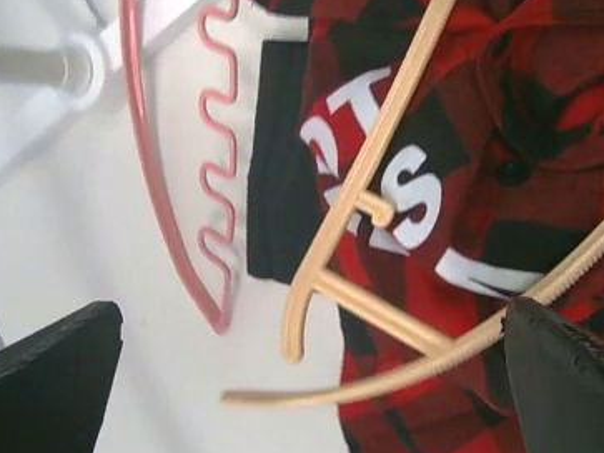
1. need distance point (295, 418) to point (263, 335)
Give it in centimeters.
It's about 6.0 cm.
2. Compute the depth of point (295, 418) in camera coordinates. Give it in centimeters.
It's roughly 44.1 cm from the lens.
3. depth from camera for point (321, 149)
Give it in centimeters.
Approximately 27.6 cm.
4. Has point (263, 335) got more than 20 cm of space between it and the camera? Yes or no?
Yes.
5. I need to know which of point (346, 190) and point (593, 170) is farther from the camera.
Looks like point (346, 190).
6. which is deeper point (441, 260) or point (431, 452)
Point (431, 452) is the more distant one.
